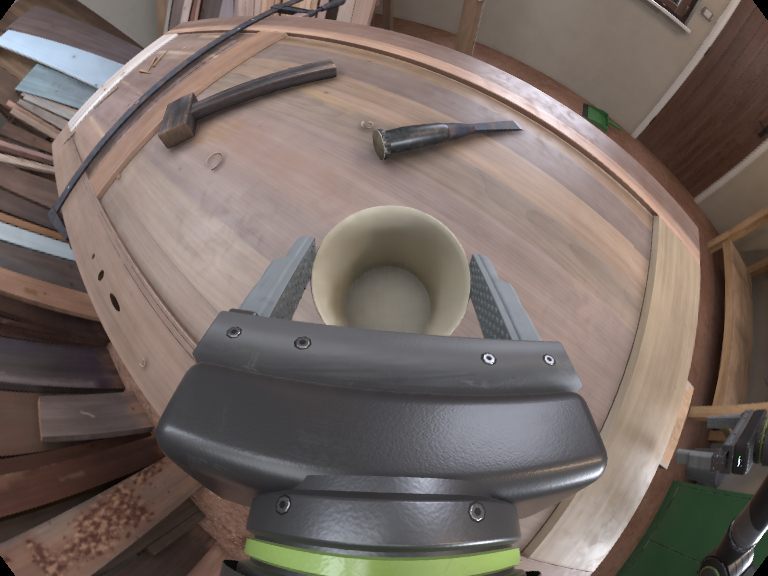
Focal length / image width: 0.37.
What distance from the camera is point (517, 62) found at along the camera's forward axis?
1552mm

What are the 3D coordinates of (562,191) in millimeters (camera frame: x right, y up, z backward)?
(266, 144, -345)

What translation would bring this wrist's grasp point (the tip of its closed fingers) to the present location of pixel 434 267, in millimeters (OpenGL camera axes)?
(31, -2, -39)

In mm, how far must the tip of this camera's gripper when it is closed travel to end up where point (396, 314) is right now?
77

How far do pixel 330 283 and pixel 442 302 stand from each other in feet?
0.261

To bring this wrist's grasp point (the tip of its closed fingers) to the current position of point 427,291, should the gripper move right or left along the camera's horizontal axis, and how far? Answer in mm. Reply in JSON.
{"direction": "right", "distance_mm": 31}

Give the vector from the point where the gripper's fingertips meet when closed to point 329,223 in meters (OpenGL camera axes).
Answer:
(-0.069, 0.059, -0.158)

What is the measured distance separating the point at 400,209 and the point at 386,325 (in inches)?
3.86

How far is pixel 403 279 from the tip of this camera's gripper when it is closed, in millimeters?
76

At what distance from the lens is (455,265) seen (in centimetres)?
17.1

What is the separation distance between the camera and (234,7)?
3.258 feet

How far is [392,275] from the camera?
0.783 feet

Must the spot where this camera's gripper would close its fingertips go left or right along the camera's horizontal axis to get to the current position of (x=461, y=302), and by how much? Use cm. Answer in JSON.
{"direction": "right", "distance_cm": 3.9}

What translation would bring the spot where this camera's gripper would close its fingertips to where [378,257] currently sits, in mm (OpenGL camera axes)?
(-10, 8, -62)

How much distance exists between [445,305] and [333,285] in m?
0.078

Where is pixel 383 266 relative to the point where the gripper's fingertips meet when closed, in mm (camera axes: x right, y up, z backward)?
(-6, 2, -78)

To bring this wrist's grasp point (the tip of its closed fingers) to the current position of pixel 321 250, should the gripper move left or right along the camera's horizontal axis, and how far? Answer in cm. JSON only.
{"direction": "left", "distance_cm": 4.1}

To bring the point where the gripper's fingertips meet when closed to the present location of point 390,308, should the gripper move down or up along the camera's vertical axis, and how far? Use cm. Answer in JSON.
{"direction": "down", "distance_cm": 3.3}

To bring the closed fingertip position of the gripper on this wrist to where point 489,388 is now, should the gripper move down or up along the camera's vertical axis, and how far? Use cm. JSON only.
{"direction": "down", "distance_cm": 4.2}

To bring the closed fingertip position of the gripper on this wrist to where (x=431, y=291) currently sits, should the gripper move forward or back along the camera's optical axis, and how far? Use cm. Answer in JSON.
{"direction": "forward", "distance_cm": 6.2}
